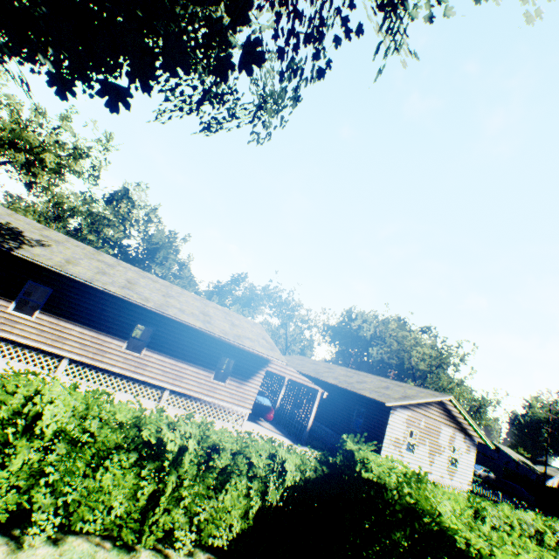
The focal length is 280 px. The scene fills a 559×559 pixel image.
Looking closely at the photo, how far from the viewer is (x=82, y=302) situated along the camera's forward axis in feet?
45.4

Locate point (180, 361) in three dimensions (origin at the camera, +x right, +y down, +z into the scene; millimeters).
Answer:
(-5523, 4549, 15570)

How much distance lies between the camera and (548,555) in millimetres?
4270

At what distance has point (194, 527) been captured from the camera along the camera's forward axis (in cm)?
565

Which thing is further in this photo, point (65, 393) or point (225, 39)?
point (225, 39)

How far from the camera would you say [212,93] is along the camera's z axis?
11320 millimetres

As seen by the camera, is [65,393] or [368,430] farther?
[368,430]

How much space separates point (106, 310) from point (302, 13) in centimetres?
1443

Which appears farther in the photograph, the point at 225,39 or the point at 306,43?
the point at 225,39

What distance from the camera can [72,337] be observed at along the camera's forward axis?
44.3ft

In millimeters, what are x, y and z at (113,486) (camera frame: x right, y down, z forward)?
(-3042, 3796, 5137)

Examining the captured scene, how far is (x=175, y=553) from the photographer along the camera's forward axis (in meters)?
5.26

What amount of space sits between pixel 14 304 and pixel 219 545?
13463 millimetres

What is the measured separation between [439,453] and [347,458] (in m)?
18.3

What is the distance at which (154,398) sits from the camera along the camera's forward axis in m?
15.8

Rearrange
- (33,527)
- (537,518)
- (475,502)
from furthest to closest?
(537,518) > (475,502) > (33,527)

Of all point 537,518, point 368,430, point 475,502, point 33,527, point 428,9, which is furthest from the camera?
point 368,430

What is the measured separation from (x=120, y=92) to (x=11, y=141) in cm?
2879

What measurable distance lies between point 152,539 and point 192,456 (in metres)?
1.46

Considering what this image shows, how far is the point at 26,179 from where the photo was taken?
1618 inches

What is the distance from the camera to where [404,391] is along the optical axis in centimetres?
2117

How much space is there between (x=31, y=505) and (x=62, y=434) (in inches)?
49.6

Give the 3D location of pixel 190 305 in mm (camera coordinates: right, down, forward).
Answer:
(-5690, 1654, 17938)
